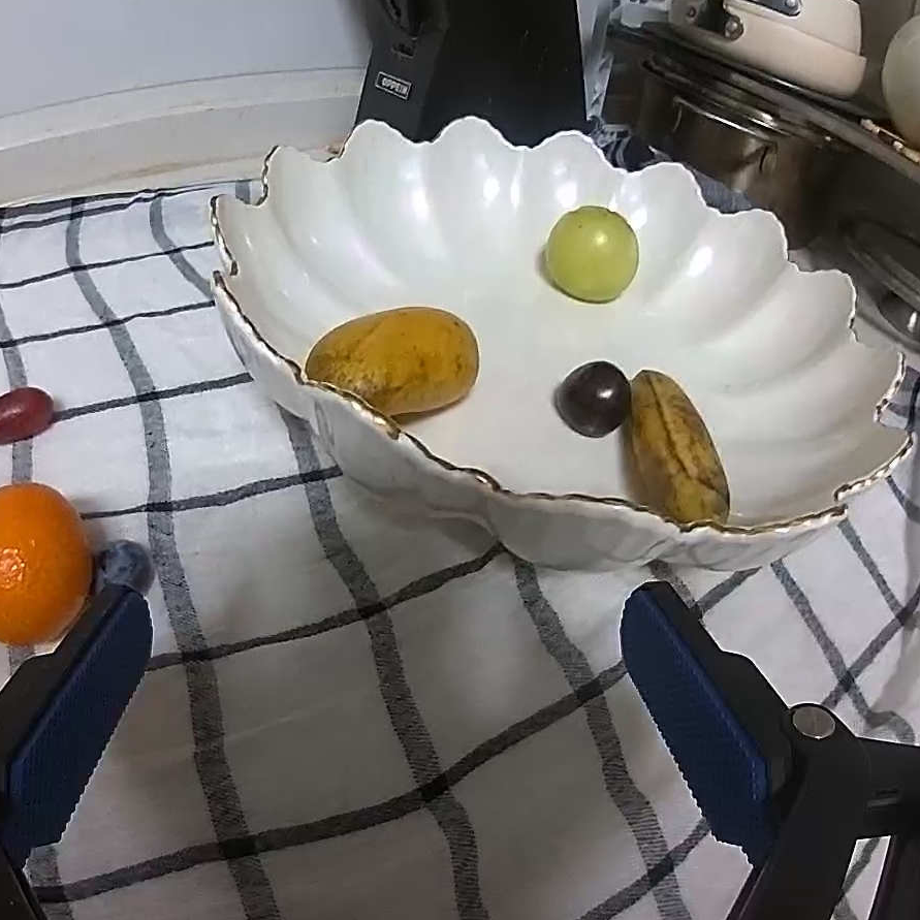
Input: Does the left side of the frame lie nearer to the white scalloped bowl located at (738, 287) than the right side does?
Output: No
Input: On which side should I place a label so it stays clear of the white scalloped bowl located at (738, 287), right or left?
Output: Left
